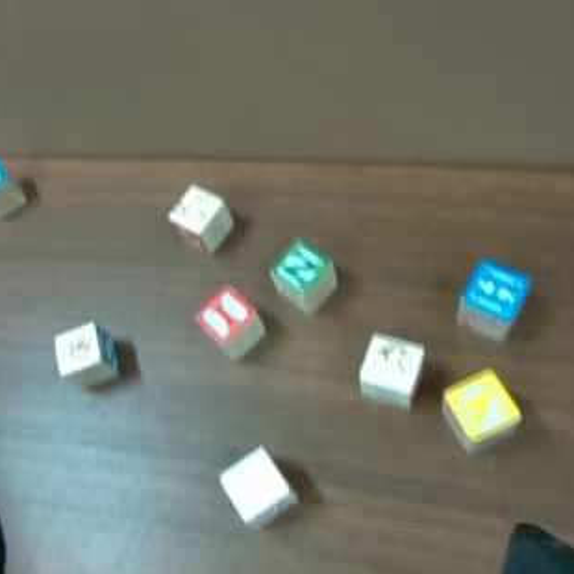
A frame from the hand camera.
**What's the yellow-topped cube at (480, 408)'s width? Reply in plain English.**
For the yellow-topped cube at (480, 408), the width is 35 mm.

**Let's figure out how wide the green cube at (304, 274) is. Reply in plain English.**
The physical width of the green cube at (304, 274) comes out to 40 mm.

**What is the true 3D distance from the yellow-topped cube at (480, 408) to the blue-topped cube at (495, 295)? Reply in plain English.**
The straight-line distance between the yellow-topped cube at (480, 408) and the blue-topped cube at (495, 295) is 67 mm.

**farther from camera: the red cube at (230, 319) or the yellow-topped cube at (480, 408)? Reply in plain English.**
Between the red cube at (230, 319) and the yellow-topped cube at (480, 408), the more distant from the lens is the red cube.

